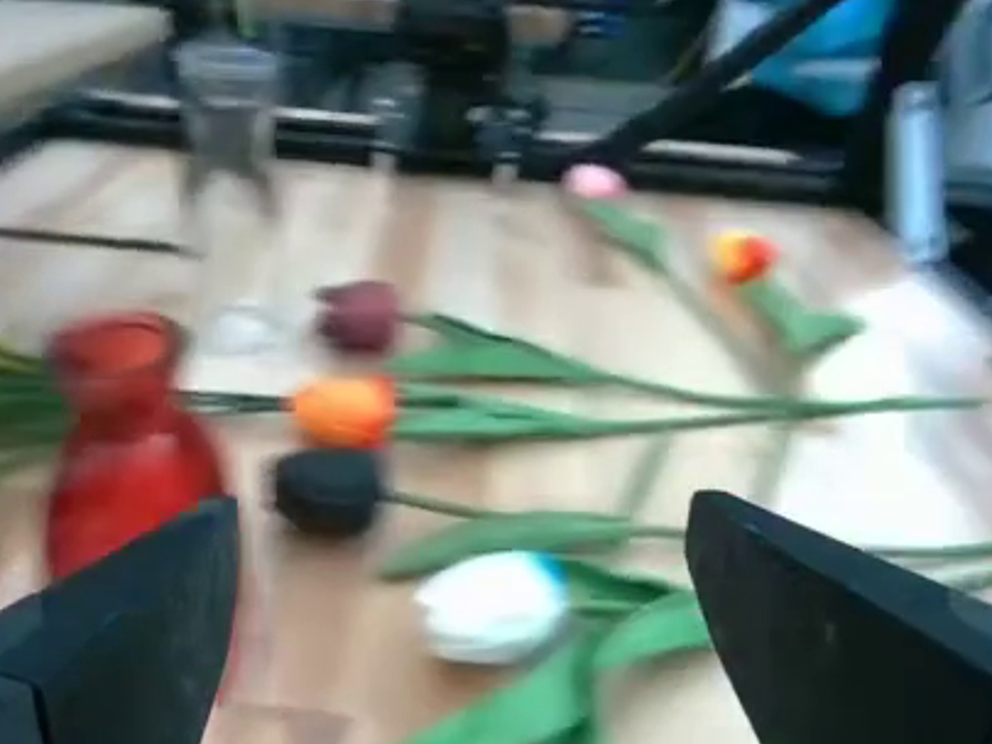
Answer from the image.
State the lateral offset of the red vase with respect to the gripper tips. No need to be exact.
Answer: Left 0.08 m.
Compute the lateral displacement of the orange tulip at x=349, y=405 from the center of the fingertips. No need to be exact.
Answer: Left 0.03 m.
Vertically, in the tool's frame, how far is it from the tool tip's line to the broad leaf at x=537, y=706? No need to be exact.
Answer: Down 0.10 m.
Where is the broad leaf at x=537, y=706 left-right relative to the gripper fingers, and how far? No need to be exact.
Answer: Right 0.03 m.
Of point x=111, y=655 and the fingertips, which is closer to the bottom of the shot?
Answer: Point x=111, y=655.
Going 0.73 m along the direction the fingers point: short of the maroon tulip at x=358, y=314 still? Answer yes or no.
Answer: No.
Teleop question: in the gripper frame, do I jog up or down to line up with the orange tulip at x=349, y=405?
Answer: Down.
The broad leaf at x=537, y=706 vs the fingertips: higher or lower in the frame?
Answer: Lower.
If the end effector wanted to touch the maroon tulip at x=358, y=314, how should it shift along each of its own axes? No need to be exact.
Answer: Left 0.03 m, then down 0.05 m, then forward 0.30 m.
